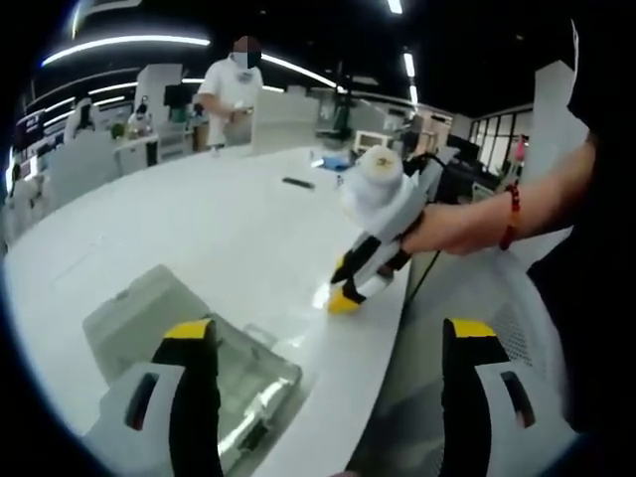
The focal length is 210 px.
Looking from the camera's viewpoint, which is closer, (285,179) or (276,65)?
(285,179)

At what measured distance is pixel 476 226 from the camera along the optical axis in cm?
16.7

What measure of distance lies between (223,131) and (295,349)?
1484mm

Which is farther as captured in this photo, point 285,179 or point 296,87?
point 296,87

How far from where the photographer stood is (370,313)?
280mm

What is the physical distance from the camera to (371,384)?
0.613ft

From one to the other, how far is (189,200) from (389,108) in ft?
17.695

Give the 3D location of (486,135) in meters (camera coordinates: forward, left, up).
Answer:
(3.625, -3.833, 2.308)

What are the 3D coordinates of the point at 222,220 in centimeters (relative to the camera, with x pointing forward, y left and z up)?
(43.2, 23.5, 2.5)

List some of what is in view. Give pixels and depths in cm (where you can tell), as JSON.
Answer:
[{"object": "table", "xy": [199, 230], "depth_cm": 38.5}, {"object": "box", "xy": [215, 348]}]

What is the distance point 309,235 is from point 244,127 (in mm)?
1294

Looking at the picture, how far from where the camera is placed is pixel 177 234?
35.9 cm

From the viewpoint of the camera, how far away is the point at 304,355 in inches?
8.35

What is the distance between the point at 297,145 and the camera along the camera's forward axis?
1357mm

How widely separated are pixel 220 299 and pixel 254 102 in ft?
3.166

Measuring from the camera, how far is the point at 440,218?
18.1 cm

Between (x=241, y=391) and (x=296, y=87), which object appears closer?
(x=241, y=391)

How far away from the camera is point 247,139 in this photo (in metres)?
1.375
